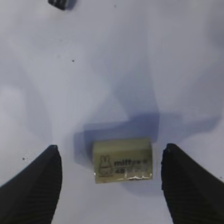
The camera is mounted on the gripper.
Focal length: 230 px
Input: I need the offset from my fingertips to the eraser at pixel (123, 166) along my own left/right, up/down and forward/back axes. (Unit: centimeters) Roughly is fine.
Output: right 1 cm, down 1 cm, back 0 cm
